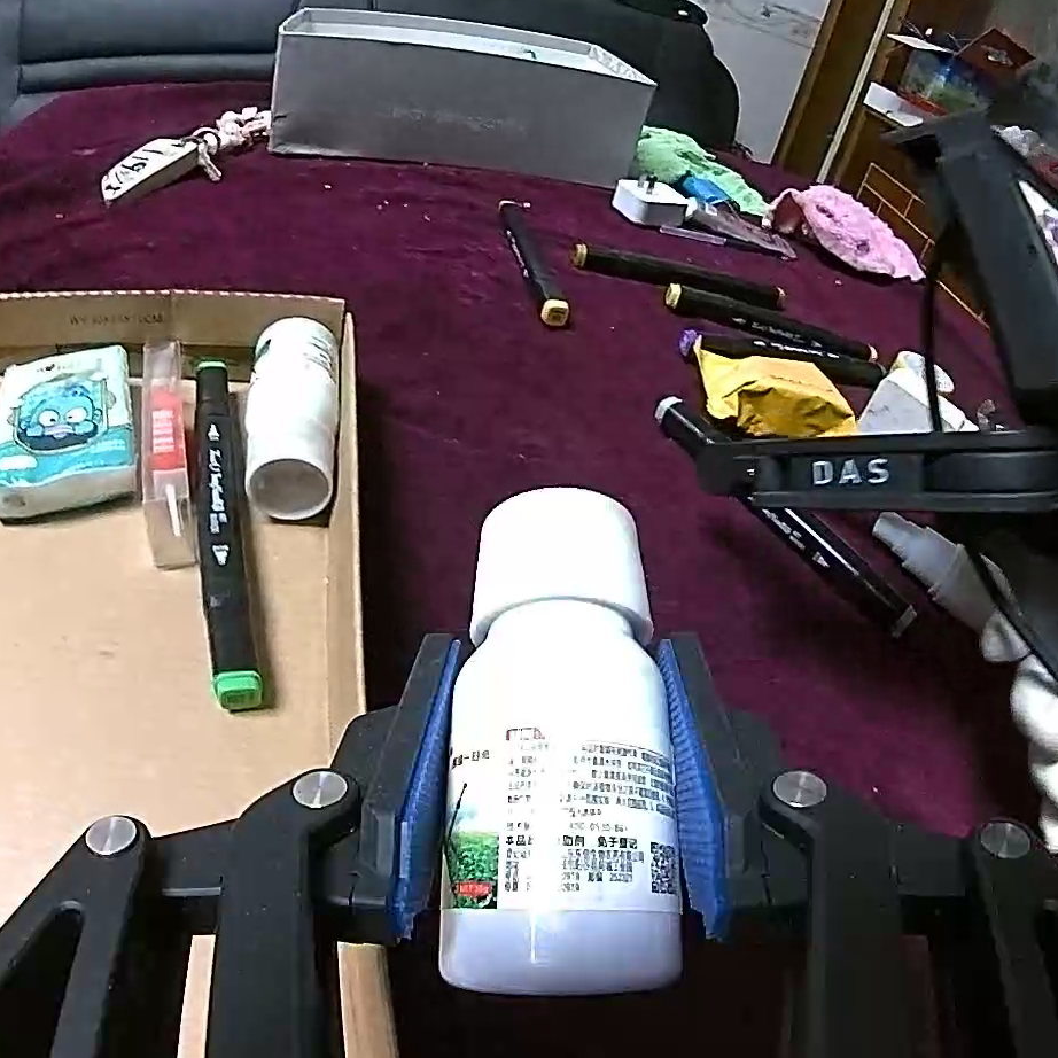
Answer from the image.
### Determine the distance from the cardboard box at (367, 83) to the black marker at (215, 425).
approx 33.5cm

### how wide the white pill bottle at (559, 845) is?
Close to 3.0cm.

### If you measured from the camera, would the white pill bottle at (559, 845) or the black marker at (215, 425) be closer?
The white pill bottle, I think.

### What's the z-distance of the cardboard box at (367, 83) from the camera?
43.0cm.

